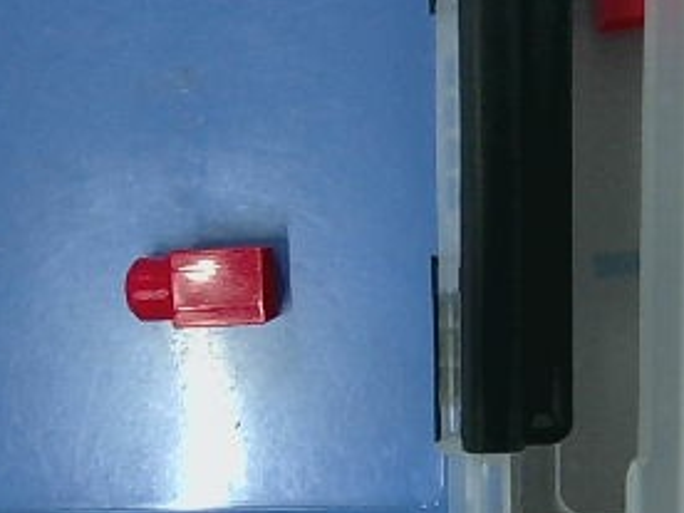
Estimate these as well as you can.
Q: Is distance camera to the point at (x=38, y=303) smaller than 30 inches? Write 1 for yes and 0 for no.
A: 1
Q: Depth of the point at (x=268, y=420) from the viewer? Tell me briefly.
A: The depth of the point at (x=268, y=420) is 19.6 inches.
Q: Could you work out the distance between the point at (x=35, y=226) and the point at (x=268, y=420)? Tell me briefly.
A: From the point at (x=35, y=226) to the point at (x=268, y=420) it is 5.1 inches.
Q: please estimate depth for the point at (x=105, y=194)
Tell me briefly.
A: Seen from the camera, the point at (x=105, y=194) lies at a depth of 19.7 inches.
Q: What's the distance from my viewpoint to the point at (x=159, y=400)? Tell me briefly.
A: Along the camera's viewing axis, the point at (x=159, y=400) is 19.8 inches out.
Q: Distance of the point at (x=360, y=189) relative to the point at (x=40, y=506)? Tell me briefly.
A: The straight-line distance between the point at (x=40, y=506) and the point at (x=360, y=189) is 7.7 inches.
Q: Find the distance between the point at (x=159, y=400) and the point at (x=38, y=303). Tell me briefly.
A: The distance of the point at (x=159, y=400) from the point at (x=38, y=303) is about 2.6 inches.
Q: Give me the depth of the point at (x=40, y=506). Tell me briefly.
A: The depth of the point at (x=40, y=506) is 20.1 inches.
